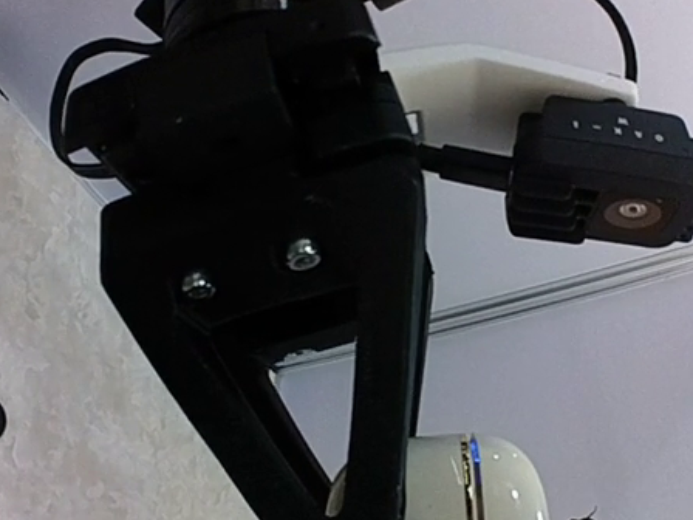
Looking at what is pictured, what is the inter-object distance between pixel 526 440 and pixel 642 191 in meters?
0.66

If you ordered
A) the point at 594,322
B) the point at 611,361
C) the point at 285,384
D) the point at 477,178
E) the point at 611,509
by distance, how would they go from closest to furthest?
the point at 477,178
the point at 611,509
the point at 611,361
the point at 594,322
the point at 285,384

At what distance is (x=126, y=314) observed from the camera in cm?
9.5

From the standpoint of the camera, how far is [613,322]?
2.421 ft

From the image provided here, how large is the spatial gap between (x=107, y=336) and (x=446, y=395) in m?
0.50

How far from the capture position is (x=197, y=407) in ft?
0.30

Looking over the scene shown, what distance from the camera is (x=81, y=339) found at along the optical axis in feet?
1.67

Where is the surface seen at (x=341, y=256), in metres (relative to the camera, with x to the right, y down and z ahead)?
(-0.001, -0.001, 0.095)

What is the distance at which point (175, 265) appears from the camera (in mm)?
96

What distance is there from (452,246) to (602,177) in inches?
25.20

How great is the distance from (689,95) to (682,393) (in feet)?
1.34

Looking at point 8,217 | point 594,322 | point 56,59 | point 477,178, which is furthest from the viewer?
point 594,322

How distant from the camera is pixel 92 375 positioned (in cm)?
51.0

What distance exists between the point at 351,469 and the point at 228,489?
658 mm

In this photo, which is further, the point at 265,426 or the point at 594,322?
the point at 594,322

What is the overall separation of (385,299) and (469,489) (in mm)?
39

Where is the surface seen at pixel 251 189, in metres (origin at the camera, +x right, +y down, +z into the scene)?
(-0.017, -0.013, 0.095)

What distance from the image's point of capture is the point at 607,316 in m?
0.75

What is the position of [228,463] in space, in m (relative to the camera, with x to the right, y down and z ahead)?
(-0.022, 0.037, 0.091)

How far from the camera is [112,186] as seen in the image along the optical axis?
62.9cm

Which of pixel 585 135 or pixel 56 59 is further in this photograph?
pixel 56 59

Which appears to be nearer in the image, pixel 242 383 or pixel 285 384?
pixel 242 383

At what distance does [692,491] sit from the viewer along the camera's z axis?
1.762 feet
